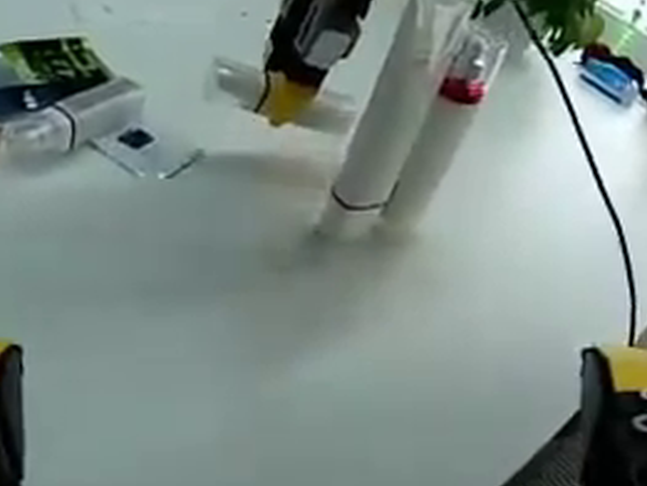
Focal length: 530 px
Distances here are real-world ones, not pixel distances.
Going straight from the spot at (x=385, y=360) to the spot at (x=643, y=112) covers 119.7 centimeters.
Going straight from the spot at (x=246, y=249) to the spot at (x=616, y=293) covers 35.1 centimeters.
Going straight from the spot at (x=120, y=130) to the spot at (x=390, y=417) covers 28.6 centimeters.
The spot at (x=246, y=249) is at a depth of 34.1 centimeters.
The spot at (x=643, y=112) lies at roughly 113.5 centimeters from the camera.
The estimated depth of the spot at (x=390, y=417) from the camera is 28.0 centimeters.
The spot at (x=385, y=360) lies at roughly 31.1 centimeters from the camera.
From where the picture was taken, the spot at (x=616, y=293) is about 44.9 centimeters away.
